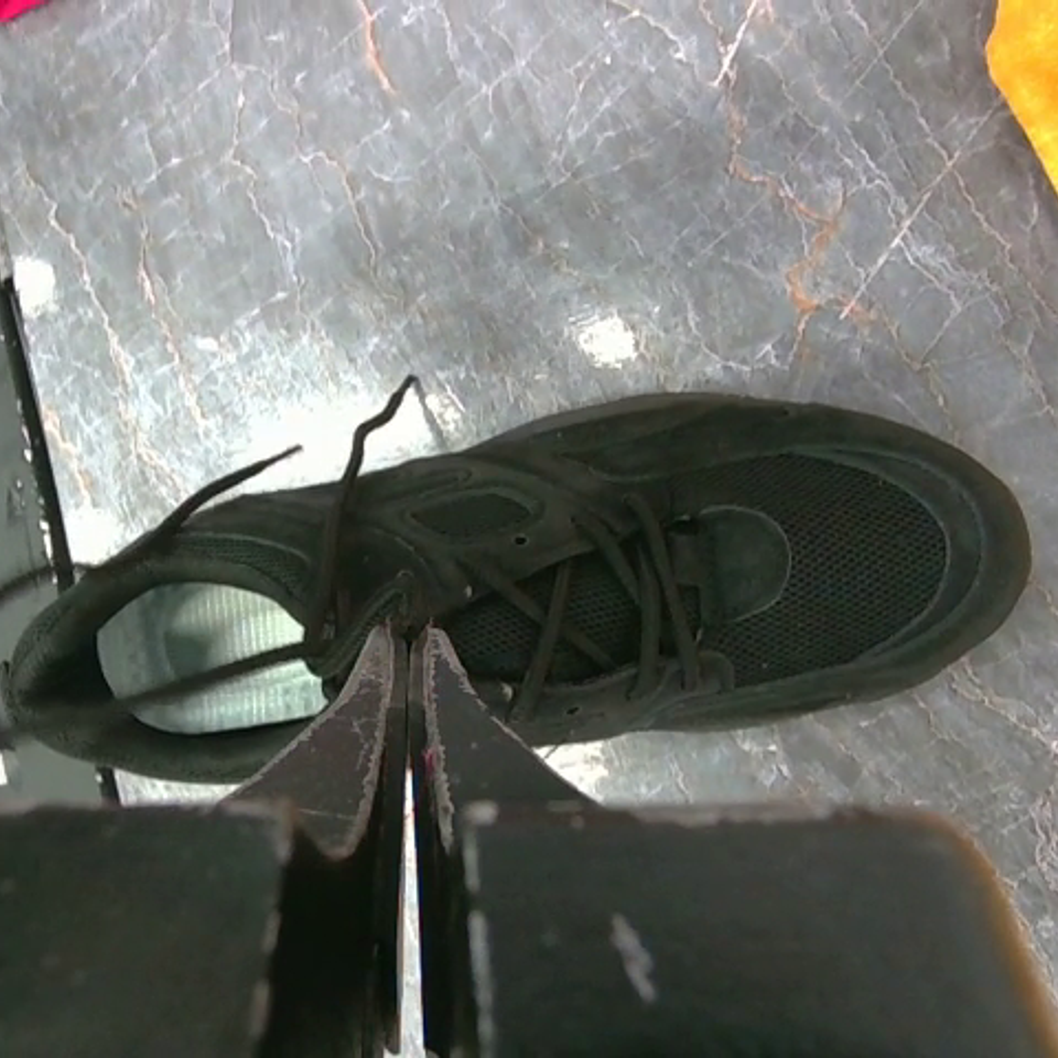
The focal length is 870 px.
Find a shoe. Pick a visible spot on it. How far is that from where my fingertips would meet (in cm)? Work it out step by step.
Where the fingertips would meet: pixel (412, 651), depth ≈ 14.9 cm
Shoe: pixel (684, 560), depth ≈ 21.2 cm
Forward = object depth - fingertip depth = 21.2 - 14.9 = 6.3 cm
Right of the fingertips ≈ 6.6 cm
Down from the fingertips ≈ -1.3 cm
Total distance = √(forward² + right² + down²) = √(6.3² + 6.6² + (-1.3)²) = 9.2 cm
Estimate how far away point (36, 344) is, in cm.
36.9
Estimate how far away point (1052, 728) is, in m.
0.252
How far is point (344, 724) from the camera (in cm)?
10.0
